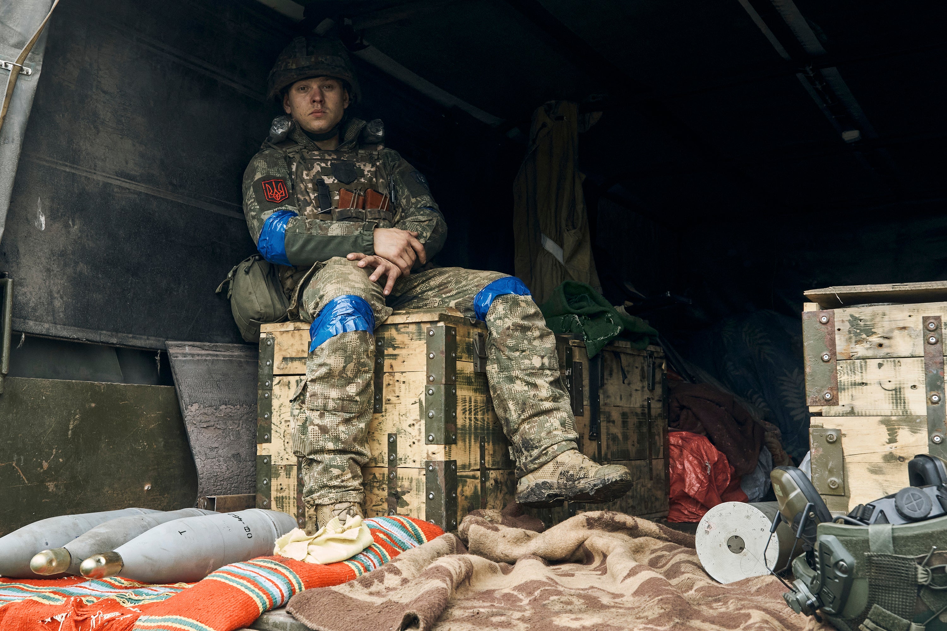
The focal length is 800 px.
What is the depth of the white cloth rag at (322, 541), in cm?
215.2
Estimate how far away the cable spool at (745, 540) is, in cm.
216.2
